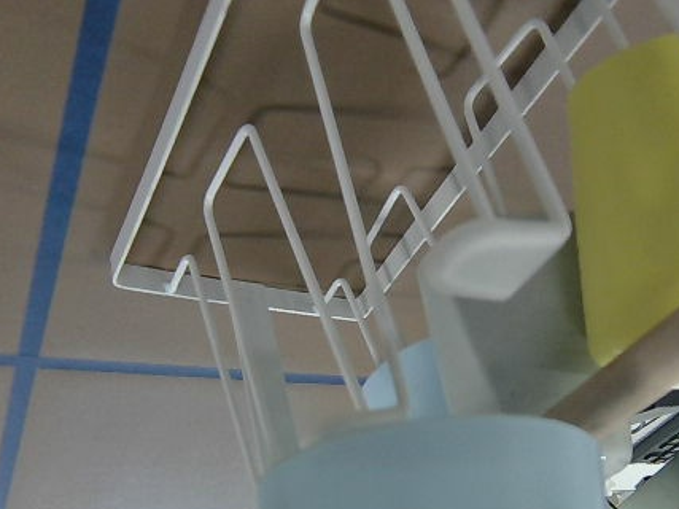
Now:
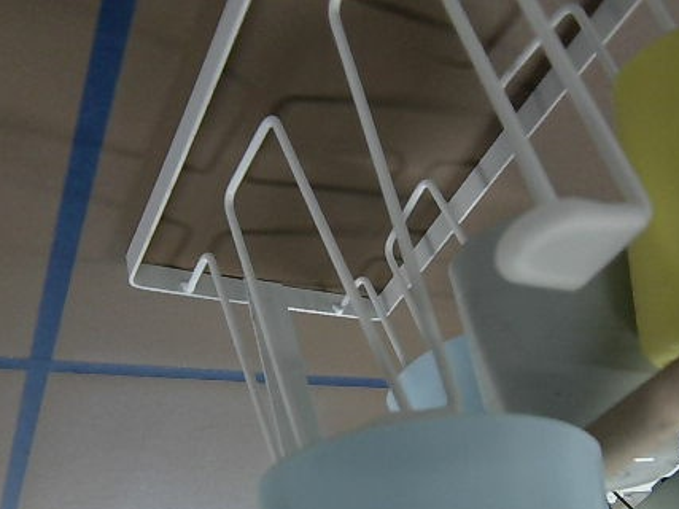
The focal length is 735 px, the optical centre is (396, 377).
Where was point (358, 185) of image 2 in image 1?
[335, 190]
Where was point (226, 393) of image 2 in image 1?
[211, 390]
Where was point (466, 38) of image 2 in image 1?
[417, 60]
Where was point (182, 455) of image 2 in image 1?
[168, 450]
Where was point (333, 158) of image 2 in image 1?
[309, 164]
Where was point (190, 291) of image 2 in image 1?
[171, 292]
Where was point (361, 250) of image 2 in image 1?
[340, 252]
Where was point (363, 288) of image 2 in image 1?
[341, 290]
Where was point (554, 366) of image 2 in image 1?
[508, 368]
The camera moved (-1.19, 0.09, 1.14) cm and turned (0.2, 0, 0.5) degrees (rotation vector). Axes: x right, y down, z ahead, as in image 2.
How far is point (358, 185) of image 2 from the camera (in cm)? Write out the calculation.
Match in image 1: (335, 190)
Lens distortion: small
Corrected for the turn = (335, 190) rotated by (-0.2, 0, -0.5) degrees = (333, 193)
Disparity in x = 333 − 358 = -25 px
Pixels from centre = 333 − 396 = -63 px
Depth = (focal length × move right − pixels from centre × move ahead) ÷ disparity = (735 × (-1.19) − (-63) × 1.14) ÷ (-25) = (-874.65 − (-71.82)) ÷ (-25) = -802.83 ÷ (-25) = 32.1 cm
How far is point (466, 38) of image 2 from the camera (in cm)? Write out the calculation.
Match in image 1: (417, 60)
Lens distortion: small
Corrected for the turn = (417, 60) rotated by (-0.2, 0, -0.5) degrees = (414, 63)
Disparity in x = 414 − 466 = -52 px
Pixels from centre = 414 − 396 = 18 px
Depth = (focal length × move right − pixels from centre × move ahead) ÷ disparity = (735 × (-1.19) − 18 × 1.14) ÷ (-52) = (-874.65 − 20.52) ÷ (-52) = -895.17 ÷ (-52) = 17.2 cm
